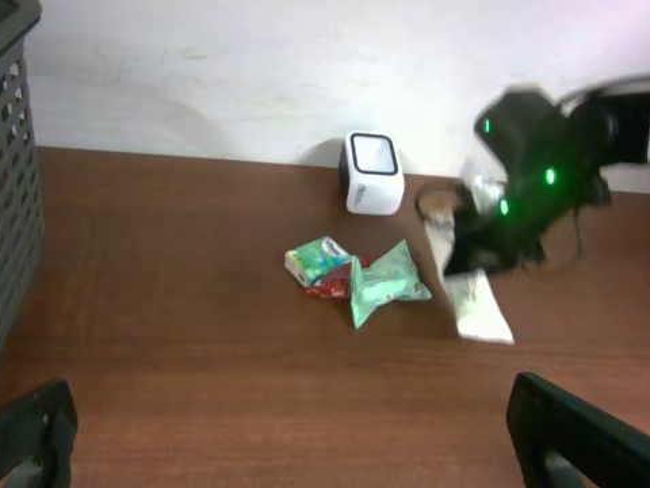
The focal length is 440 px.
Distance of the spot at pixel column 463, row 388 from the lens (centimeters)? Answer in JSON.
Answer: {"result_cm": 50.4}
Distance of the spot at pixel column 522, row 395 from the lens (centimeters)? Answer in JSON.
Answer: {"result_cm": 9.0}
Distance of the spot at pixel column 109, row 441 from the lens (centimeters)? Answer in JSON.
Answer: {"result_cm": 37.9}
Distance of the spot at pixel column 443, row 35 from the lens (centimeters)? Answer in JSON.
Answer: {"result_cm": 68.8}
